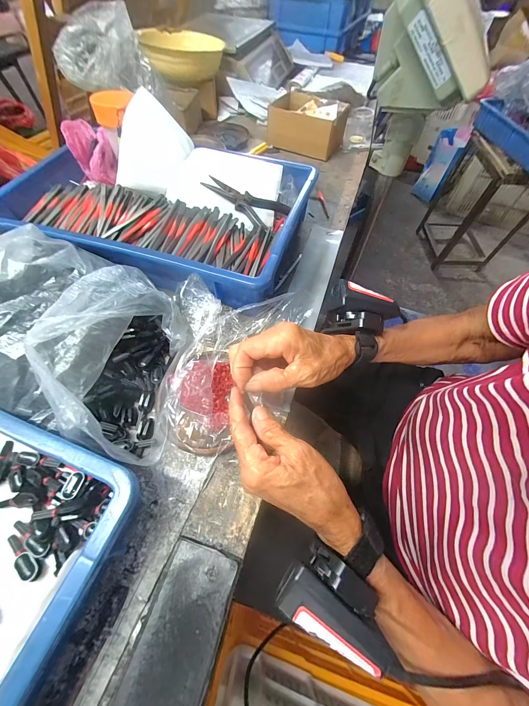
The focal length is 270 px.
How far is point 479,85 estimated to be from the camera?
332 millimetres

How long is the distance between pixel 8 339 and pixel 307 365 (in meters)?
0.270

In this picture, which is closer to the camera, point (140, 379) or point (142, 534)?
point (142, 534)

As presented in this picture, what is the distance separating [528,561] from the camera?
0.571 ft

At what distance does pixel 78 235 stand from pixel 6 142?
923mm

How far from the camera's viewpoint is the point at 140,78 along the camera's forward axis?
0.525 metres

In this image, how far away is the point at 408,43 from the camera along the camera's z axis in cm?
34.2

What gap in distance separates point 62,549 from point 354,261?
2.521 ft

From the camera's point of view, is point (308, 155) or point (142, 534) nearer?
point (142, 534)

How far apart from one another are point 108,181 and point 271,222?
0.950ft

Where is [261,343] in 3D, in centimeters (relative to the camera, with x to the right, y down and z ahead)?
(-0.3, -0.8, 23.3)

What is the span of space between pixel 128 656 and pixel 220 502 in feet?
0.389

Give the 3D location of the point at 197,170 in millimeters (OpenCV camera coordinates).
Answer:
(-105, -287, 426)

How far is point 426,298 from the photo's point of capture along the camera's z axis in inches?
48.94

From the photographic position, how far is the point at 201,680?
19.5cm

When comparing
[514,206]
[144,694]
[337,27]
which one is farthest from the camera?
[514,206]

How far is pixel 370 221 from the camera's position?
0.648 meters

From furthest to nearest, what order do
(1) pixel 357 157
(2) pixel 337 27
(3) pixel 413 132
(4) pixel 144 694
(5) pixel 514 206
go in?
(5) pixel 514 206 > (2) pixel 337 27 > (1) pixel 357 157 > (3) pixel 413 132 > (4) pixel 144 694

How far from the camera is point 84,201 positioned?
0.398 meters

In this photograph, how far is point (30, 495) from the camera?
247 millimetres

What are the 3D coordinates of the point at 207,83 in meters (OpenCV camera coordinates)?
(-0.132, -0.622, 0.624)

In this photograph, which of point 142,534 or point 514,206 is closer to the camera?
point 142,534

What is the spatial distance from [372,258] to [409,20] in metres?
1.094
